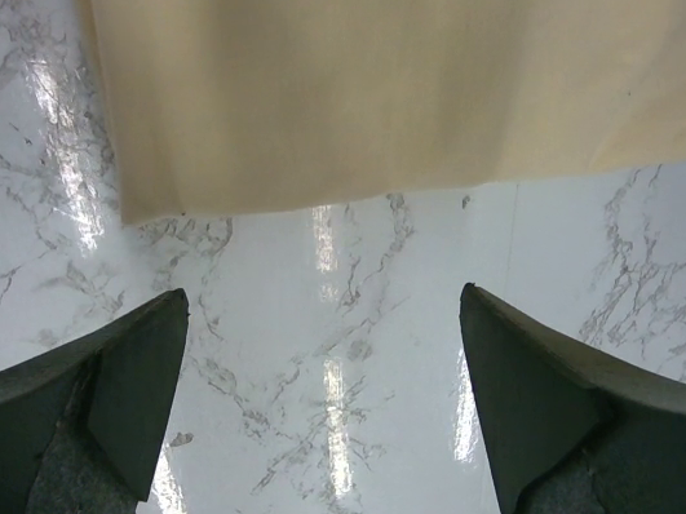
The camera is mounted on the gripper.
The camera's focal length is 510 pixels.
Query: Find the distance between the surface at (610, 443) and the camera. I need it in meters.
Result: about 0.073m
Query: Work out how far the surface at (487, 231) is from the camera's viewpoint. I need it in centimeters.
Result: about 23.9cm
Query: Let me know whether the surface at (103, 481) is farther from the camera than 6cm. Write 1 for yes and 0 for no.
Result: 1
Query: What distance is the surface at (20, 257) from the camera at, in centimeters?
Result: about 17.9cm
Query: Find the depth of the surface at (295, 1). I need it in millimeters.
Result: about 159mm
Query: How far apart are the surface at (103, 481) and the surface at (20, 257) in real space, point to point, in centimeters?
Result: about 11.9cm
